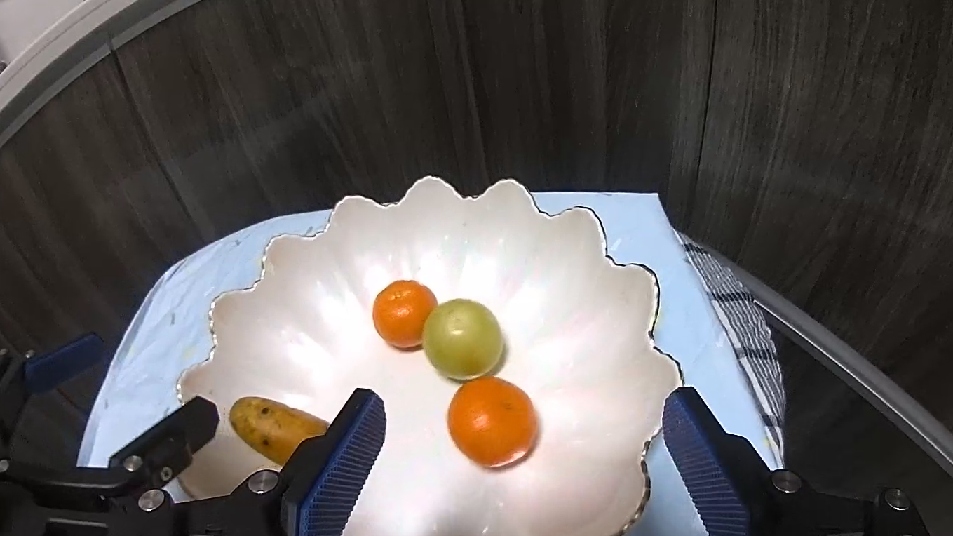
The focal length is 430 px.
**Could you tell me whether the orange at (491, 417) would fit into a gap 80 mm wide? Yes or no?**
yes

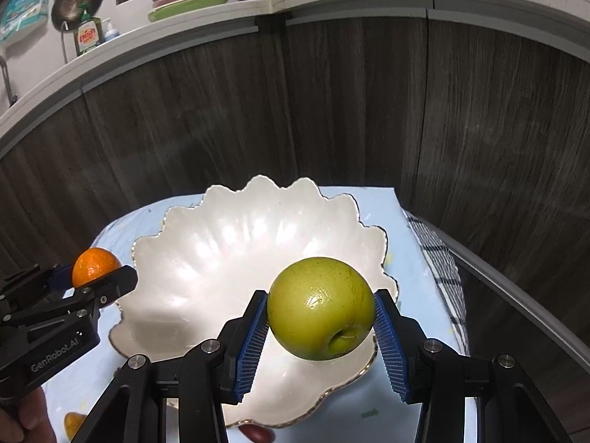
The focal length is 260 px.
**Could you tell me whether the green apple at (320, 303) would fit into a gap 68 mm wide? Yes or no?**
yes

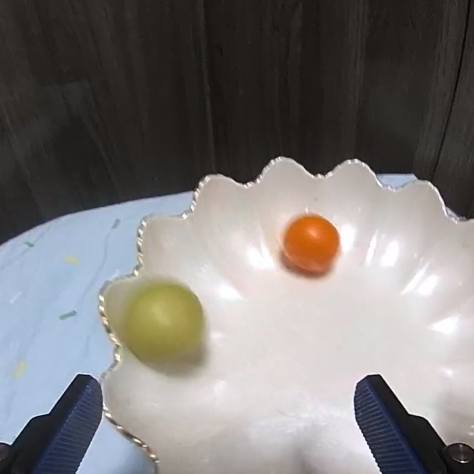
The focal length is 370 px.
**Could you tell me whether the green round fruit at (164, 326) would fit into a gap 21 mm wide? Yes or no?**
no

